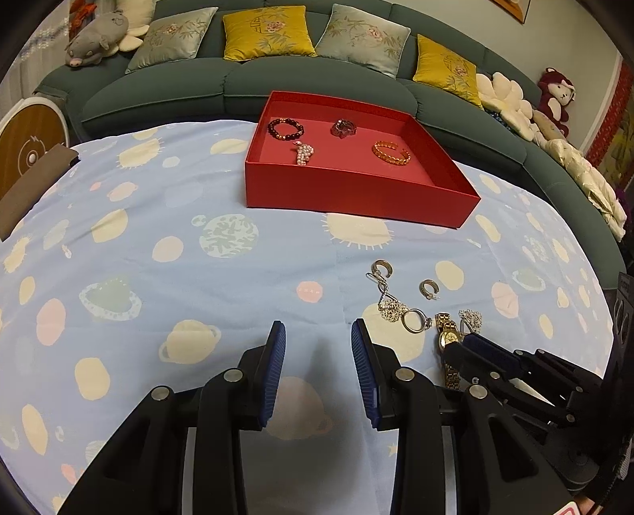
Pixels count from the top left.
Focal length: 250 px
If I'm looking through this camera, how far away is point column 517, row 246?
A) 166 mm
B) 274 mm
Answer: B
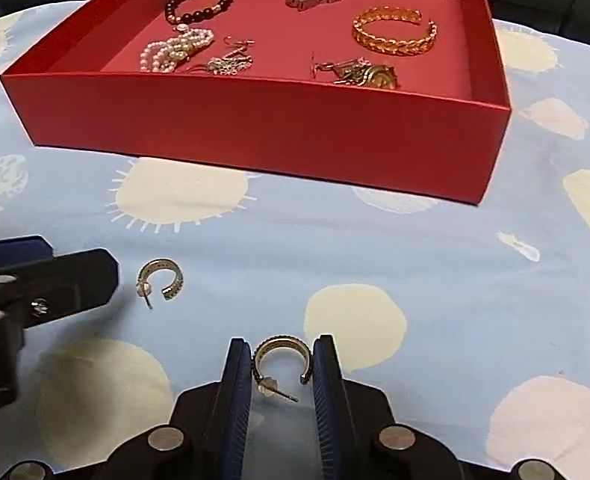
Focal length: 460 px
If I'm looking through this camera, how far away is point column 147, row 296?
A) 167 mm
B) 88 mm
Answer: A
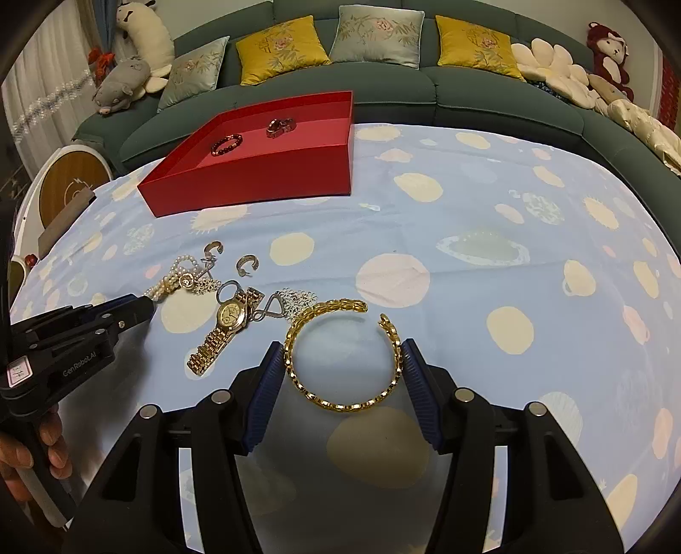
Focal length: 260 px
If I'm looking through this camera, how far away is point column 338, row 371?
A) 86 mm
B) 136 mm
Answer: B
